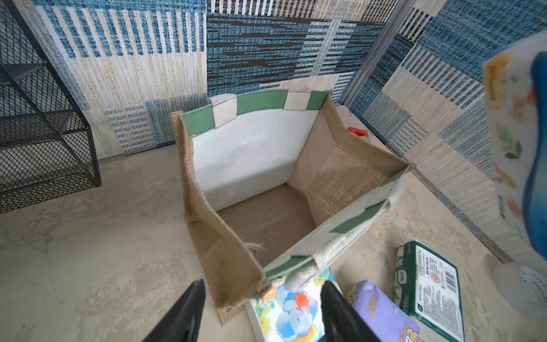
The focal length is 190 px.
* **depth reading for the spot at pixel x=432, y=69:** 52.7 cm
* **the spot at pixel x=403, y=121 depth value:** 61.9 cm
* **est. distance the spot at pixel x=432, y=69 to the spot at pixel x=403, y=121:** 14.8 cm
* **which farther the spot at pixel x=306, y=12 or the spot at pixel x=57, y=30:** The spot at pixel x=306, y=12
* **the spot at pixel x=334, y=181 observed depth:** 31.5 cm
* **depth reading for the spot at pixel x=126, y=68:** 33.9 cm
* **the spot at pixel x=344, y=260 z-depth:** 38.1 cm
